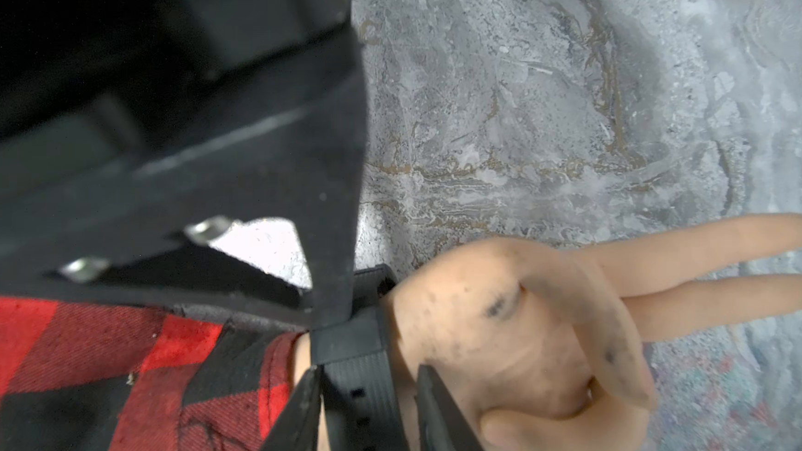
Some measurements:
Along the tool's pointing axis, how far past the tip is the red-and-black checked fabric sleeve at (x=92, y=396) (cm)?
0.9 cm.

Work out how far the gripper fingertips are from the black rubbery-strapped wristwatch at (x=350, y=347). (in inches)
0.6 in.

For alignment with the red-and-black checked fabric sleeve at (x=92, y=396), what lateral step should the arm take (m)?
Left: 0.104 m.

